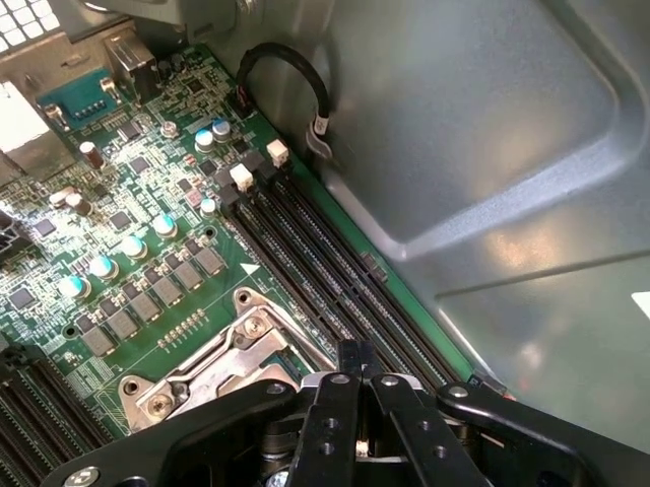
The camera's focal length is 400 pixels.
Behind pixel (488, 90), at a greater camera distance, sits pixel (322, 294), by 7.9 cm.
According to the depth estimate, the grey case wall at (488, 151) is 11.4 cm from the camera.
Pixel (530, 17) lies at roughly 8.3 cm from the camera.
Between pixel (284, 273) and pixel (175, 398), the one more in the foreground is pixel (175, 398).
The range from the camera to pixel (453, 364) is 18.9 cm.
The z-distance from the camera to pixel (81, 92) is 16.9 cm.
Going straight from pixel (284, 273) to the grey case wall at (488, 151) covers 10.0 cm.
